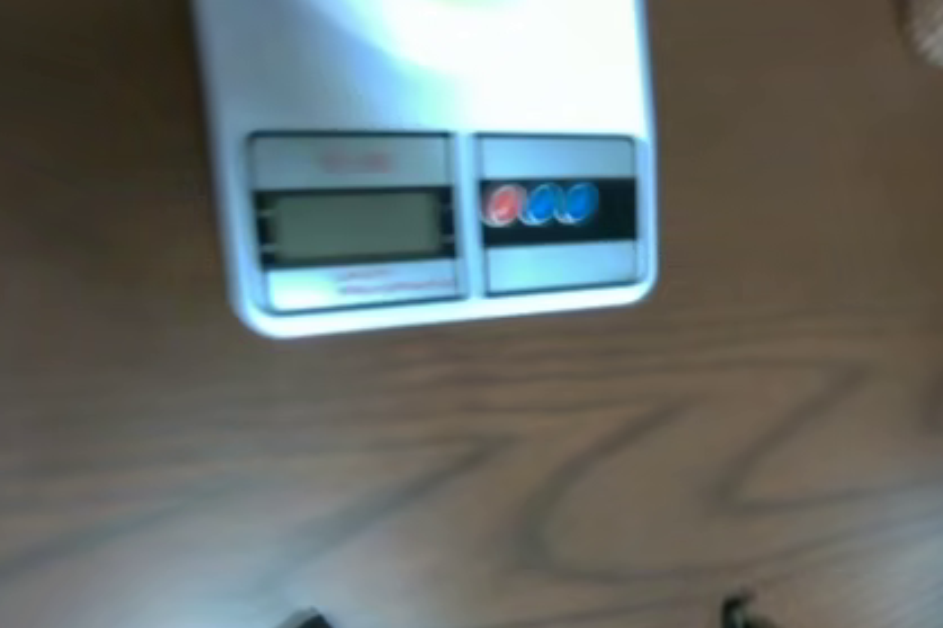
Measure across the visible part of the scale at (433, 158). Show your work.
Real size ≈ 15.3 cm
Opposite edges: (214, 168), (652, 135)
Size in the image = √((652 − 214)² + (168 − 135)²) = 439 px
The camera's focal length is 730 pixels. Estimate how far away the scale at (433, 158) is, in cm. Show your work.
Depth = focal length × real size / size in the image = 730 × 15.3 / 439 = 25.4 cm
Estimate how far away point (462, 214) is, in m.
0.248
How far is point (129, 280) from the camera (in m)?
0.223
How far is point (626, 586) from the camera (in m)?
0.306
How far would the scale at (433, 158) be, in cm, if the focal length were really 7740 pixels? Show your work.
Depth = focal length × real size / size in the image = 7740 × 15.3 / 439 = 269.8 cm
